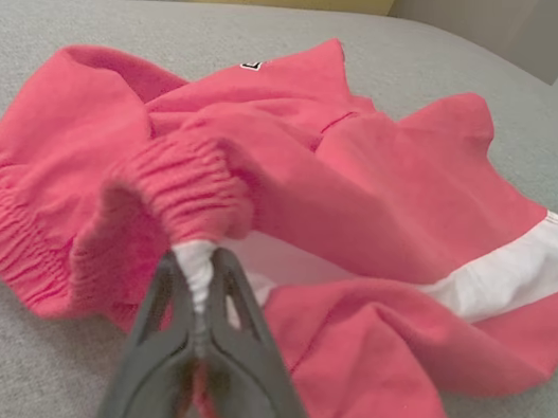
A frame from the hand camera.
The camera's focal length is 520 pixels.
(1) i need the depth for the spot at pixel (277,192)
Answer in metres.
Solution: That's 0.120 metres.
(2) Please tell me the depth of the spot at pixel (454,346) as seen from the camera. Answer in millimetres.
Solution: The spot at pixel (454,346) sits about 143 millimetres away.
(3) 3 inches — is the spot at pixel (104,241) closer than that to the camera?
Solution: no
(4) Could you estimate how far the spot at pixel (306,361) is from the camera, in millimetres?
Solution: Approximately 110 millimetres.
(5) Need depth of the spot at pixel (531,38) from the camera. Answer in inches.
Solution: It's 30.4 inches away.
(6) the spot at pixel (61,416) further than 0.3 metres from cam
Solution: no
